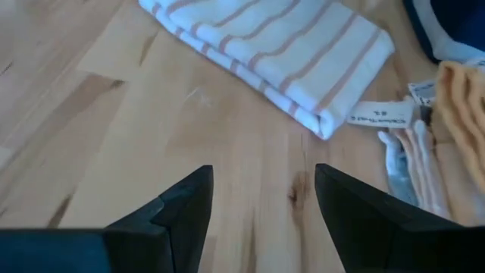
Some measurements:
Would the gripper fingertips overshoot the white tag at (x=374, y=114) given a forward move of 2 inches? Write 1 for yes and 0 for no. 0
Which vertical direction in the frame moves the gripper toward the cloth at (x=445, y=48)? up
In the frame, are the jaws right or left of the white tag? left
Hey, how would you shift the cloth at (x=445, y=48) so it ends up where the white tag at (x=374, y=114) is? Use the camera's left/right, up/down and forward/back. 5.2 inches left, 3.5 inches down and 3.2 inches back
